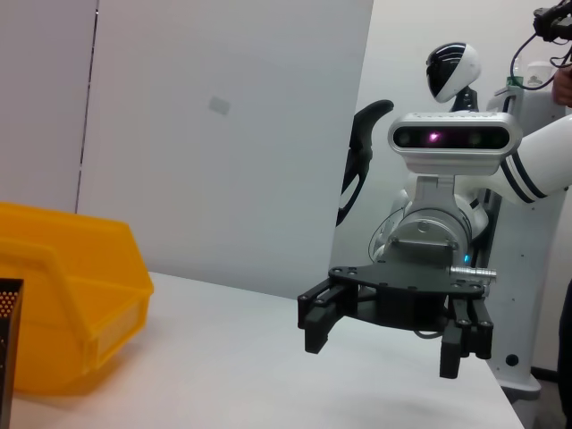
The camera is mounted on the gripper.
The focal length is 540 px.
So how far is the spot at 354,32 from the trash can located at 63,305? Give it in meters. It's about 0.581 meters.
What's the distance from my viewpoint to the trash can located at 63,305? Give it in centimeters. Its depth is about 39.8 centimeters.
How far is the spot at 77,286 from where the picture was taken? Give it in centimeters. Roughly 52.2 centimeters.
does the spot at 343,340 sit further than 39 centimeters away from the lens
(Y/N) Y
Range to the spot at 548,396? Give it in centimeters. Looks like 241.8 centimeters.
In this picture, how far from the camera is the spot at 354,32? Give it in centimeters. 79.5 centimeters, roughly.
